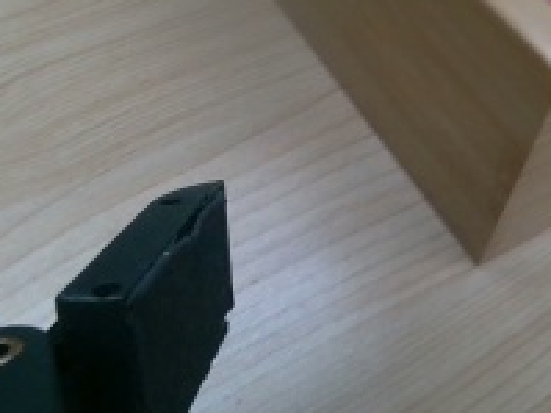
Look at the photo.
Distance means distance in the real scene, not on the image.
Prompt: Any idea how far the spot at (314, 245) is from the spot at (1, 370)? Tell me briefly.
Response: Approximately 118 mm.

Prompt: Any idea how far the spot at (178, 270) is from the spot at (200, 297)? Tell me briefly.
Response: Approximately 7 mm.

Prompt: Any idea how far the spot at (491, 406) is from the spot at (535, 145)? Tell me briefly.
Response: Approximately 67 mm.

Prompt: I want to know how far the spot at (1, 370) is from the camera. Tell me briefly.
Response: The depth is 60 mm.

